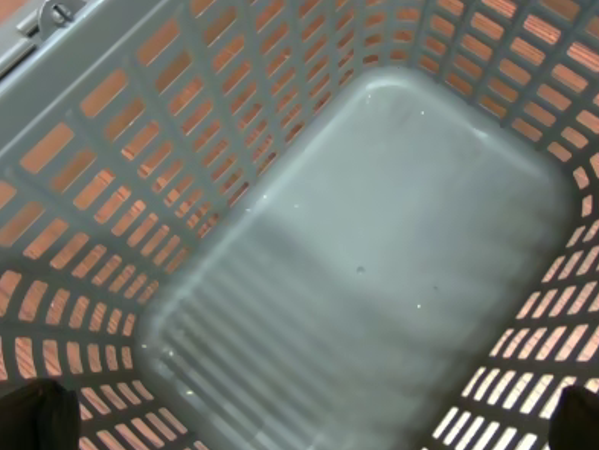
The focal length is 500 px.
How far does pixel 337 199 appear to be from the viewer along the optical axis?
1.282 ft

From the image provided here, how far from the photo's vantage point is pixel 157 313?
36.8cm

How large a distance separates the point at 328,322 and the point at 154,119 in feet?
0.643

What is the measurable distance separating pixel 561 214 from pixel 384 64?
184 mm

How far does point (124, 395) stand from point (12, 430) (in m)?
0.255

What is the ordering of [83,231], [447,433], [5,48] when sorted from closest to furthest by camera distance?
[5,48]
[83,231]
[447,433]

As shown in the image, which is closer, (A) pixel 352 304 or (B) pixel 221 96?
(B) pixel 221 96

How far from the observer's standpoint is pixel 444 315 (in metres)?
0.363

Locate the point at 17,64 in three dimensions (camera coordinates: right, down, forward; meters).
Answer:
(-0.095, -0.054, 0.168)

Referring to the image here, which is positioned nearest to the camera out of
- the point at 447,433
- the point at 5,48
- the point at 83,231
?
the point at 5,48

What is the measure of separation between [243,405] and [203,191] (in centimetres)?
15.4

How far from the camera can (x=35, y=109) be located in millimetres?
180

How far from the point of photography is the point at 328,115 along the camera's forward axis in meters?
0.404

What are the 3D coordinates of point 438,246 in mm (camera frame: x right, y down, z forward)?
(106, 16, 377)

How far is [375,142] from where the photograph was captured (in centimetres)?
40.3

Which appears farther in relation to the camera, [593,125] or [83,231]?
[593,125]

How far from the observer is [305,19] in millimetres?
290

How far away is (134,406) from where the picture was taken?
31.1 cm

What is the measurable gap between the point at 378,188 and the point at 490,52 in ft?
0.409

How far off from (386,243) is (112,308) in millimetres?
201

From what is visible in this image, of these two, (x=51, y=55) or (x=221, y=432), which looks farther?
(x=221, y=432)

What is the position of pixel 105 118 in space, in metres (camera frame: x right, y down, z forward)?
(-0.083, -0.046, 0.214)

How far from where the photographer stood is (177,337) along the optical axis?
0.366m
